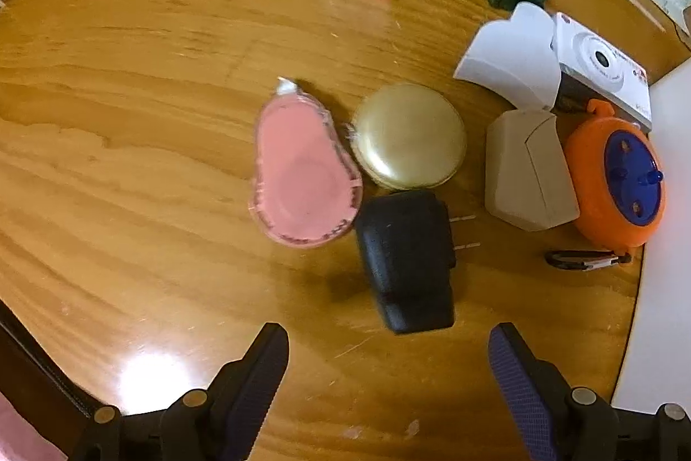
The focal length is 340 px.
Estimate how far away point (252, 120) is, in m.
0.154
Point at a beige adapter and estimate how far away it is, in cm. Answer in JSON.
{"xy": [528, 168], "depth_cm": 14.9}
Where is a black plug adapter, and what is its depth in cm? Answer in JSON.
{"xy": [406, 257], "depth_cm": 13.7}
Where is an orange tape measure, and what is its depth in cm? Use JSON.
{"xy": [614, 179], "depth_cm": 14.6}
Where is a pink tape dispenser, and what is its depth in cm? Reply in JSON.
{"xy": [301, 179], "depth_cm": 14.0}
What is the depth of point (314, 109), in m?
0.143
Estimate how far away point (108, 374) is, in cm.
13.2
